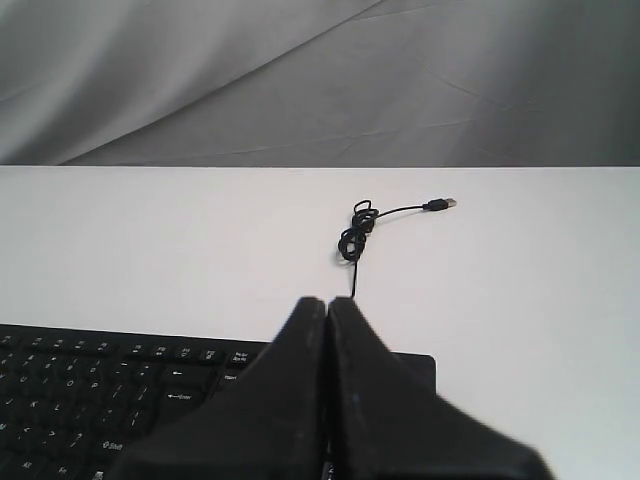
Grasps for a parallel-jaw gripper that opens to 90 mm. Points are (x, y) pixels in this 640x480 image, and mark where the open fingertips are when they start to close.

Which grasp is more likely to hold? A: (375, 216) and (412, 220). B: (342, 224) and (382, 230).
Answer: B

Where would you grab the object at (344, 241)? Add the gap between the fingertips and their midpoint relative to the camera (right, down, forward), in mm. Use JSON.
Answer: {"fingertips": [[339, 233], [379, 238]], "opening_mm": 44, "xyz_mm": [42, 17, 522]}

